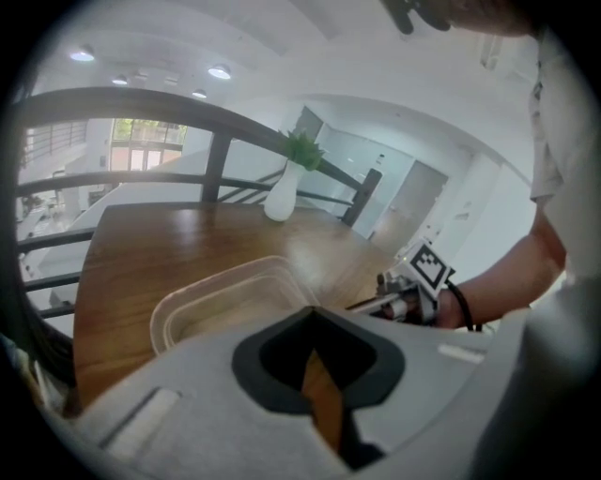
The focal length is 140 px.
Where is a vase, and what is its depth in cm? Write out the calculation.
Pixel: (280, 202)
Endpoints: (274, 186), (295, 197)
Apparent size = sqrt((295 - 274)^2 + (197 - 186)^2) = 24 px
Actual size ≈ 7.8 cm
Depth = focal length * actual size / apparent size = 140 * 7.8 / 24 = 45.5 cm
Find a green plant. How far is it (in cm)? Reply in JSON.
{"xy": [301, 150], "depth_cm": 38.5}
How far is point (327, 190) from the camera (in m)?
4.216
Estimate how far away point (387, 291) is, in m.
0.195
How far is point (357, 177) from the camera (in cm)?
381.0
